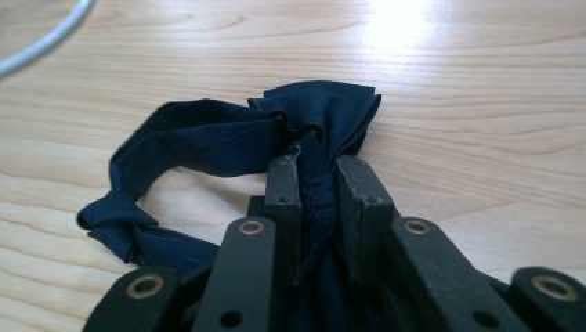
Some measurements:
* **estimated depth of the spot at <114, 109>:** 14.7 cm
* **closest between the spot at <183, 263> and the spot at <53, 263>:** the spot at <183, 263>
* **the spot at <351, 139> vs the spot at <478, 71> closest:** the spot at <351, 139>
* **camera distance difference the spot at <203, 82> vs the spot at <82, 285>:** 4.3 cm
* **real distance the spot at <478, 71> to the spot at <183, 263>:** 14.7 cm
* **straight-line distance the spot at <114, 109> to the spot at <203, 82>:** 4.6 cm
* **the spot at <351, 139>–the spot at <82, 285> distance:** 10.9 cm
